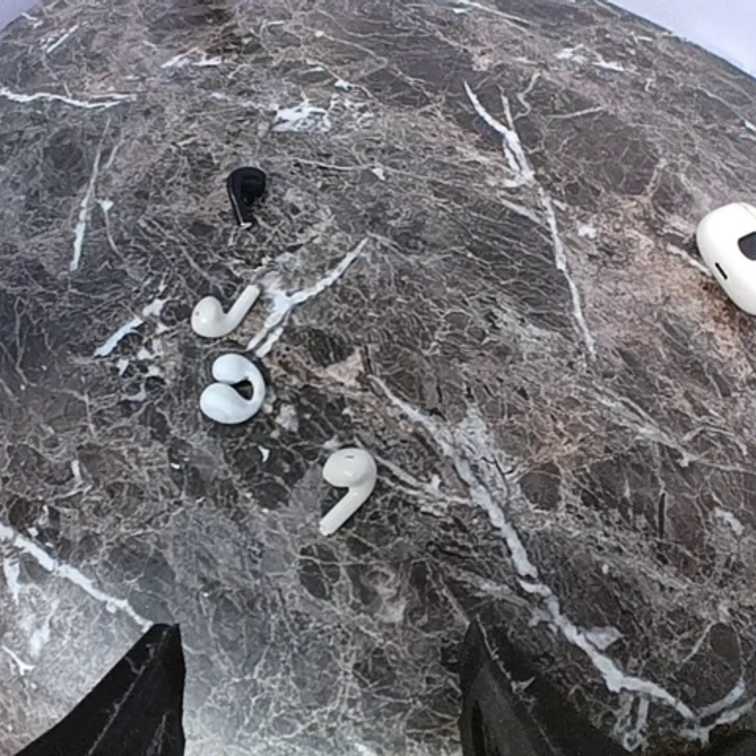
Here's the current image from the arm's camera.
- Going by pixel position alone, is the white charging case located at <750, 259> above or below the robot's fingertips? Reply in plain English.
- The white charging case located at <750, 259> appears above the robot's fingertips in the image.
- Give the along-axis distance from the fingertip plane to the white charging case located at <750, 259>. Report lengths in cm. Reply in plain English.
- Looking down the gripper's axis, the fingertips are behind the white charging case located at <750, 259> by 11.8 cm.
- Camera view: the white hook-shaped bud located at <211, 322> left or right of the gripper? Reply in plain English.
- The white hook-shaped bud located at <211, 322> is positioned to the gripper's left.
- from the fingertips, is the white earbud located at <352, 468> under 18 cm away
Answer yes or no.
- Yes
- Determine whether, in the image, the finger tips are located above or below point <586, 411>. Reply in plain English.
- In the image, the finger tips are below point <586, 411>.
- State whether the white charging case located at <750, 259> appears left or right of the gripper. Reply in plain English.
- The side of the gripper that the white charging case located at <750, 259> is on is the right.
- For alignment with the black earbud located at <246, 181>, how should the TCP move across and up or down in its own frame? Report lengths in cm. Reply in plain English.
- The sideways and vertical offset from the gripper's axis to the black earbud located at <246, 181> is 3.5 cm left and 6.7 cm up.
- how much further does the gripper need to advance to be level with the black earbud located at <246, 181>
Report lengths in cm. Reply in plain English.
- The axial distance from the jaws to the black earbud located at <246, 181> is 19.0 cm.
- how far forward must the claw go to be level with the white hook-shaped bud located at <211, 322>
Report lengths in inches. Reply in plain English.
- Along the gripper's pointing direction, the white hook-shaped bud located at <211, 322> lies ahead of the fingertips by 5.4 in.
